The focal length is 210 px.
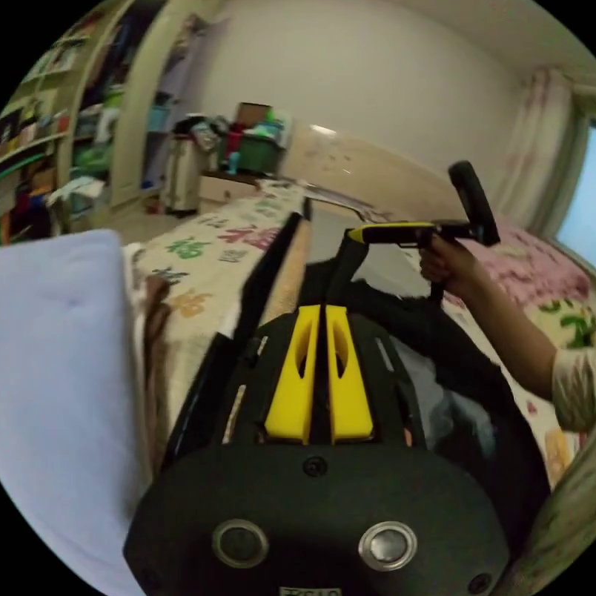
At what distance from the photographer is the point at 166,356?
0.255 metres

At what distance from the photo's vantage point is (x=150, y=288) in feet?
0.668

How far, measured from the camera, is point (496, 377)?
0.328 meters

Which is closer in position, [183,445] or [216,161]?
[183,445]

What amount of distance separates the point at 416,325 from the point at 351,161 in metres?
1.962

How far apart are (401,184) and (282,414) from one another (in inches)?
93.00

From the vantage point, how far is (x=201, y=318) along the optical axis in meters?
0.322

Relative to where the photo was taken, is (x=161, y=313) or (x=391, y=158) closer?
(x=161, y=313)

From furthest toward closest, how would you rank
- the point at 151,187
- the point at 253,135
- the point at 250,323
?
the point at 151,187
the point at 253,135
the point at 250,323

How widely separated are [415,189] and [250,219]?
6.249ft

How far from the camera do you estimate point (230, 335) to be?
307 millimetres

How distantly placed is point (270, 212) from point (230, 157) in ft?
3.460

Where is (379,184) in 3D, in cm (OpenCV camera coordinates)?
(80.2, -117.0, 183.3)

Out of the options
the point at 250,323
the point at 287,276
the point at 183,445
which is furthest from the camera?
the point at 287,276

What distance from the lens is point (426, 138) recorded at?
4.900ft

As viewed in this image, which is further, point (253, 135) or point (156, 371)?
point (253, 135)

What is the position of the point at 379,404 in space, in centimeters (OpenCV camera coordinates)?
(2.8, 3.8, 6.4)

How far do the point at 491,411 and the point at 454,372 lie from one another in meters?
0.118

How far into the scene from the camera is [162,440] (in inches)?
6.65

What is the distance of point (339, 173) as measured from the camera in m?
1.837

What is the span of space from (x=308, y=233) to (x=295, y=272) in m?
0.331

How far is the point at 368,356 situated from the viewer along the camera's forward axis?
83 mm

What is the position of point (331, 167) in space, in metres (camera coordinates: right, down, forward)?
(0.308, -1.304, 1.820)
